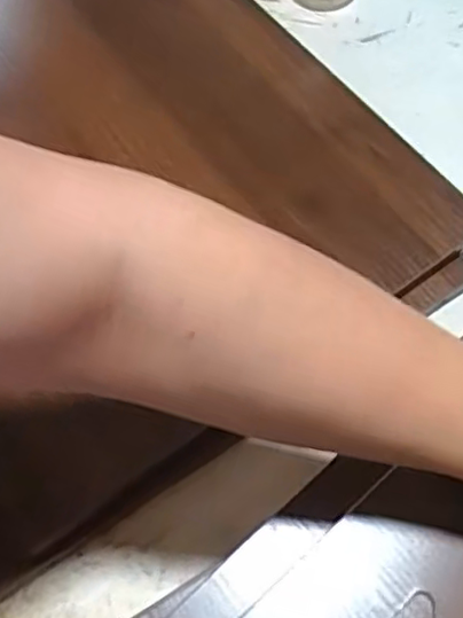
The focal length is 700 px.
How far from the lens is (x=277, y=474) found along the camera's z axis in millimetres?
408

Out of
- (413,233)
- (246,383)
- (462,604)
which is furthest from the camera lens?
(413,233)

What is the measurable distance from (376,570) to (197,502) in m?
0.125

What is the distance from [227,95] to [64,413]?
10.07 inches

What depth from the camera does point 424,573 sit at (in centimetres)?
30.7

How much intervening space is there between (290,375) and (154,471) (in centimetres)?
17.8

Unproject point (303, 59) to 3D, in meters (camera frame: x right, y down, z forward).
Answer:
(0.057, -0.198, 0.534)

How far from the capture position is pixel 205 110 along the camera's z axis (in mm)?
512

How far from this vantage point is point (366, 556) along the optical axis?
31.3 cm

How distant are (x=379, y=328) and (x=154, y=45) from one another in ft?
1.257

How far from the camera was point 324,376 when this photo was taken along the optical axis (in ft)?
0.791

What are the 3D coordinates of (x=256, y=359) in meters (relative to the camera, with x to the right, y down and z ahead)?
(0.009, 0.016, 0.236)

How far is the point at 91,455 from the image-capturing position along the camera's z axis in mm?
391

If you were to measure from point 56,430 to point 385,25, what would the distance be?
1.400ft

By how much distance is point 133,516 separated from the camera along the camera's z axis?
406 mm

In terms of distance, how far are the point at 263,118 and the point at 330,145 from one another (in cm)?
5.4

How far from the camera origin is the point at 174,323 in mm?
229

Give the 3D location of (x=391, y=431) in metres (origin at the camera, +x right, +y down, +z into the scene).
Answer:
(0.058, 0.043, 0.252)

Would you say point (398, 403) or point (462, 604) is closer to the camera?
point (398, 403)

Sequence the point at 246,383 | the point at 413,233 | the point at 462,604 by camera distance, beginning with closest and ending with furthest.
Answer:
the point at 246,383, the point at 462,604, the point at 413,233

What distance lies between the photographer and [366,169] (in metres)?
0.477
